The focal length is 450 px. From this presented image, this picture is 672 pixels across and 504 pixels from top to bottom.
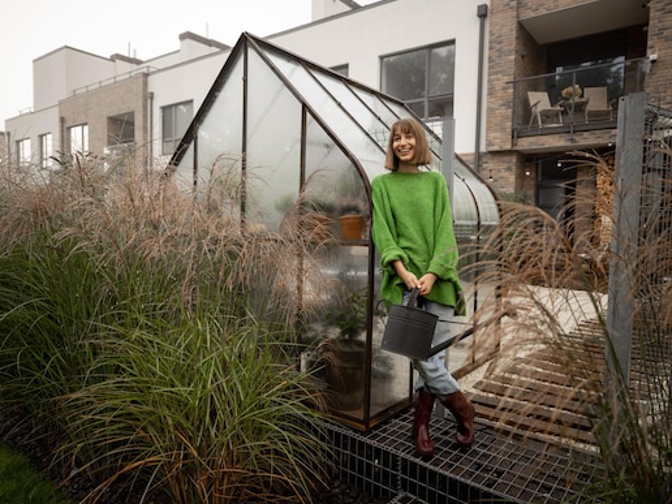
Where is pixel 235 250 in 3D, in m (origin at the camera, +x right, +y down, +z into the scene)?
(-0.48, -0.01, 2.11)

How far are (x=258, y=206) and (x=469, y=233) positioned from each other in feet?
5.78

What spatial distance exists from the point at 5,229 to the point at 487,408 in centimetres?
295

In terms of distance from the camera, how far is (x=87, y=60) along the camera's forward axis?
22099 mm

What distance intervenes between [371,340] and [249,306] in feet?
2.31

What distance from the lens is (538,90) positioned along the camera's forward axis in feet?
33.3

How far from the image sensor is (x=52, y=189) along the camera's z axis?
7.85ft

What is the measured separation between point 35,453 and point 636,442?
2708 mm

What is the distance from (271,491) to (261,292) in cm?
98

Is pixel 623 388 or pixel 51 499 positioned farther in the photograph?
pixel 51 499

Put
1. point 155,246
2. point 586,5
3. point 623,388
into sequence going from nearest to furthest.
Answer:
1. point 623,388
2. point 155,246
3. point 586,5

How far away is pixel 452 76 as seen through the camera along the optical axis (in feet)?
34.7

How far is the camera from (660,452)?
1.23 metres

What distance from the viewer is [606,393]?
1.32 metres

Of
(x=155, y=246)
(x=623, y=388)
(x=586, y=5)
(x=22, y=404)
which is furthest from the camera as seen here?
(x=586, y=5)

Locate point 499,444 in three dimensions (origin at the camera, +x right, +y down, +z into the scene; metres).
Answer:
(0.83, 0.98, 2.34)

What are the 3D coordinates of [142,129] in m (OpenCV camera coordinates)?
(-7.25, -4.58, 16.38)

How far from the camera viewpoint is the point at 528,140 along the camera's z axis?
30.9 ft

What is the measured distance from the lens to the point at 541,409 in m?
1.48

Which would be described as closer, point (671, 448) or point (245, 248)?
point (671, 448)

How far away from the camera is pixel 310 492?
215cm

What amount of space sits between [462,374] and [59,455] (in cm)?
258

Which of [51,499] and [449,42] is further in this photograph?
[449,42]
